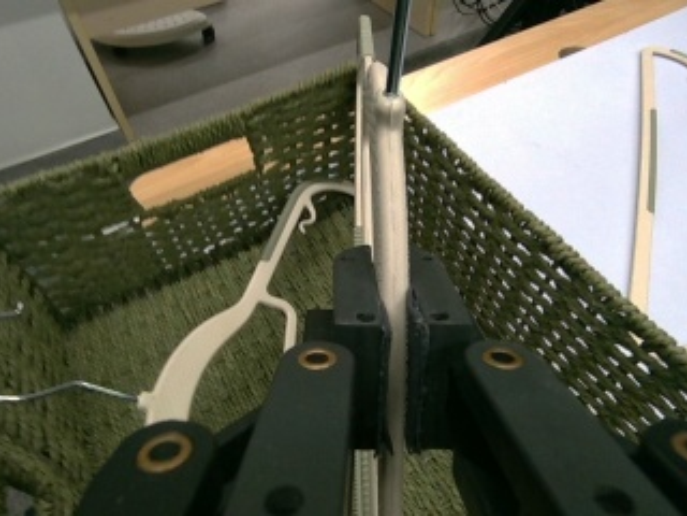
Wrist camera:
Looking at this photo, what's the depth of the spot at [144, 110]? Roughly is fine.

The camera is 1.51 m from the spot at [144, 110].

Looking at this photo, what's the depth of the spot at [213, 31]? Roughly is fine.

The camera is 1.76 m from the spot at [213, 31].

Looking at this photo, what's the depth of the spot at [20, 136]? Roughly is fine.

The camera is 1.22 m from the spot at [20, 136].

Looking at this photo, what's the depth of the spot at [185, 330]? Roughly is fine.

The camera is 0.32 m from the spot at [185, 330].

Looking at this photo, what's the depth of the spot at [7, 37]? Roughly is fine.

The camera is 1.06 m from the spot at [7, 37].

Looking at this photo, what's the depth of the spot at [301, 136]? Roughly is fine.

The camera is 0.33 m from the spot at [301, 136].

